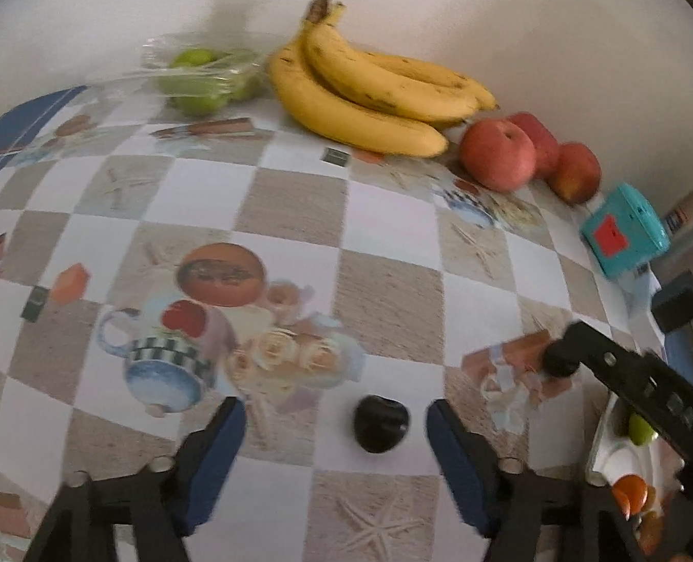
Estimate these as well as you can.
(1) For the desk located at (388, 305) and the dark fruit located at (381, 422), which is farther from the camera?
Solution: the desk
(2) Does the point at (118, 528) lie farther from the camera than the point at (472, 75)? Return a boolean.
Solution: false
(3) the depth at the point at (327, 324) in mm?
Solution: 165 millimetres
